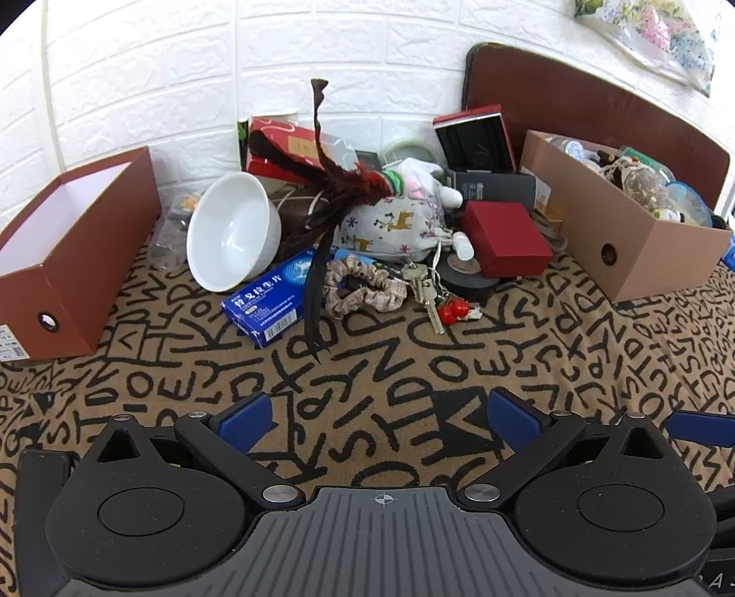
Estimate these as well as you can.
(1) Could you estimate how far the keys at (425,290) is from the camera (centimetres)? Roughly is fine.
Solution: 31cm
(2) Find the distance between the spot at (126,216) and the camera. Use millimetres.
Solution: 312mm
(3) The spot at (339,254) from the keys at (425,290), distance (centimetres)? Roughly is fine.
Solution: 10cm
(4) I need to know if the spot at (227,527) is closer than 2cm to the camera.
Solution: No
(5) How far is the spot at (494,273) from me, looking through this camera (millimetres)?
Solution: 318mm
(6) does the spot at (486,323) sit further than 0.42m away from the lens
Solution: No
